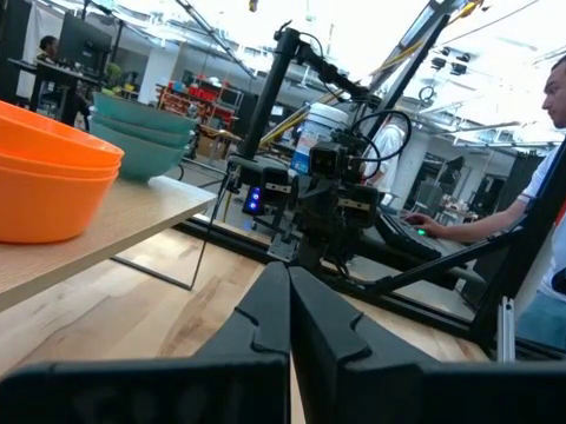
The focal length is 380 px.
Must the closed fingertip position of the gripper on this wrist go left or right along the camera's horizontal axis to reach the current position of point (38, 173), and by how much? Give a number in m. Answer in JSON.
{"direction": "left", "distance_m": 0.132}

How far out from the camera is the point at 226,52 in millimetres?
3396

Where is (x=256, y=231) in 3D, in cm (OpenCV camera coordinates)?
(-5.6, 4.0, 78.9)

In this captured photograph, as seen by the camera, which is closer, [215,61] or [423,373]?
[423,373]

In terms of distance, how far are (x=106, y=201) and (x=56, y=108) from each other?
112.79 inches

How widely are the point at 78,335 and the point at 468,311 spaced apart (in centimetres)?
70.8

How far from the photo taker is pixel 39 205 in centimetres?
20.4

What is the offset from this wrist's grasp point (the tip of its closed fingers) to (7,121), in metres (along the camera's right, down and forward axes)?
(-0.139, -0.065, 0.070)

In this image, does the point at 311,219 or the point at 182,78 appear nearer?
the point at 311,219

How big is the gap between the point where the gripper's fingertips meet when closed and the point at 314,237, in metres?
0.652

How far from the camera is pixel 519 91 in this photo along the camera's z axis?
3444 mm

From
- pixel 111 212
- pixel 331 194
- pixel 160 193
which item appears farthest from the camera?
pixel 331 194

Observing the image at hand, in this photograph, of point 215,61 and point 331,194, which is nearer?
point 331,194

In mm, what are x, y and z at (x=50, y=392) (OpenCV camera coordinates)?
(-22, 17, 34)

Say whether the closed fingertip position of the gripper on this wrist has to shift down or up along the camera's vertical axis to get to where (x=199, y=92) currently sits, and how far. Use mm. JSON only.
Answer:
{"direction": "up", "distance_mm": 1104}

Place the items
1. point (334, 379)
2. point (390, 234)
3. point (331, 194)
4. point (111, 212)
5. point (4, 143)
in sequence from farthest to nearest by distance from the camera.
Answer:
1. point (390, 234)
2. point (331, 194)
3. point (111, 212)
4. point (4, 143)
5. point (334, 379)

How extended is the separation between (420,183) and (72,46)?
126.08 inches

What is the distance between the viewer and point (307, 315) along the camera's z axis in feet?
0.260

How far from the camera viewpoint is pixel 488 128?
3.593m

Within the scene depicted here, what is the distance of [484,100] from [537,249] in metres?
3.297

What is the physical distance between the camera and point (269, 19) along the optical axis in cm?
334.0

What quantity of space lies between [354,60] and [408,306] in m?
3.074

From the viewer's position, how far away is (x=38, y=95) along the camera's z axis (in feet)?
8.178

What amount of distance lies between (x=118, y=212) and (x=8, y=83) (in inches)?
130.51

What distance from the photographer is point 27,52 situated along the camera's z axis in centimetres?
294.0

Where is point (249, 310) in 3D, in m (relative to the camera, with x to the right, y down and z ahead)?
(-0.007, 0.020, 0.075)

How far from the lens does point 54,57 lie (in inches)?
96.20
